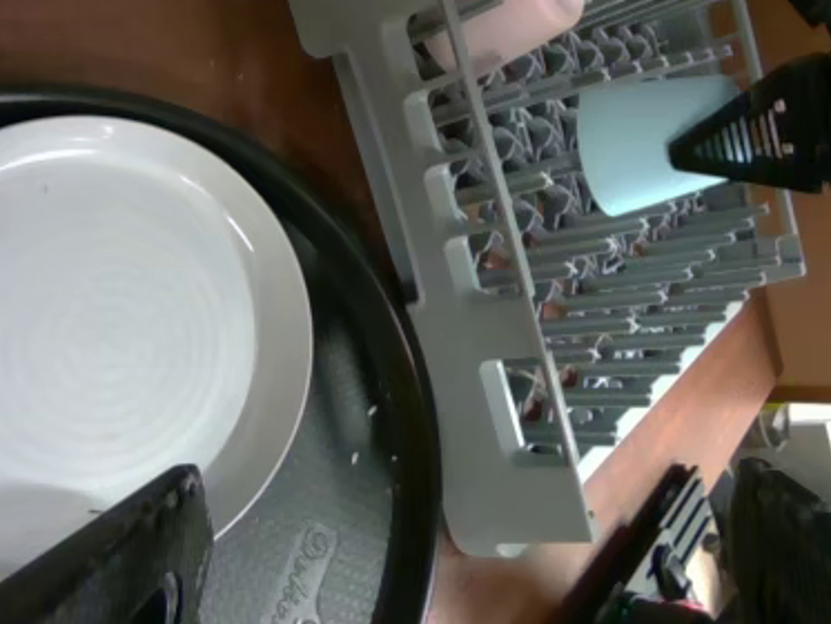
The round black tray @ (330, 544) lies roughly 31.7 cm from the fingertips.
The plate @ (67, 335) lies roughly 25.7 cm from the fingertips.
